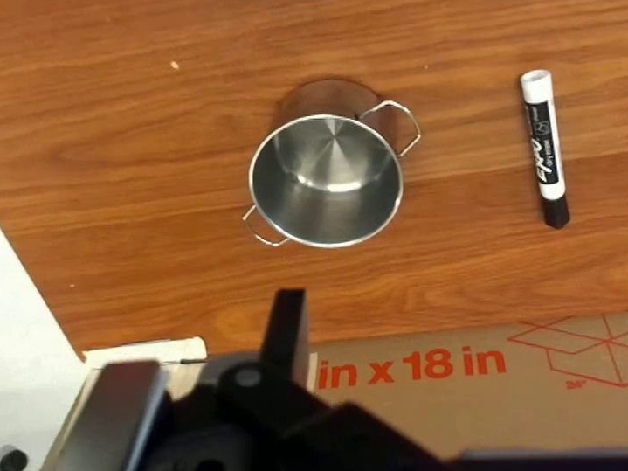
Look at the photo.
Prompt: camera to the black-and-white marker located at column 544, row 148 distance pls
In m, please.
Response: 0.433 m

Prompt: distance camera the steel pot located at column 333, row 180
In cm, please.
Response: 48.0 cm

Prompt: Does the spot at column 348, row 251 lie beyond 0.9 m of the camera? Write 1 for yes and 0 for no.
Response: 0

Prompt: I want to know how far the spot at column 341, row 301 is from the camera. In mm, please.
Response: 552 mm

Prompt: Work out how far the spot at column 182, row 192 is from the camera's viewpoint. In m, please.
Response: 0.511 m

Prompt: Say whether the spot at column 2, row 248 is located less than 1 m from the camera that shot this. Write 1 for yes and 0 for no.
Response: 0

